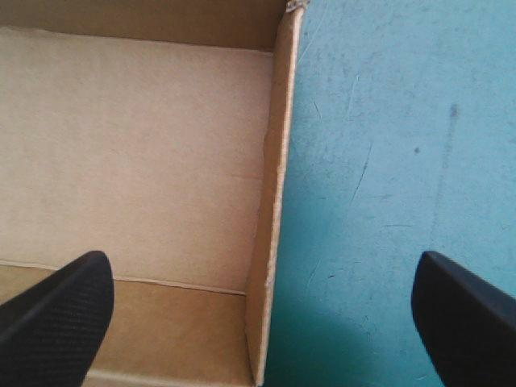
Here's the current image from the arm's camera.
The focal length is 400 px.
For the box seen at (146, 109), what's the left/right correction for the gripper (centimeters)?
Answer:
Left 8.4 centimeters.
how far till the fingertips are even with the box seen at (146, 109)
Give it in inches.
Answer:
About 7.5 inches.
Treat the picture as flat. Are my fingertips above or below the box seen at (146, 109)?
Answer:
Below.
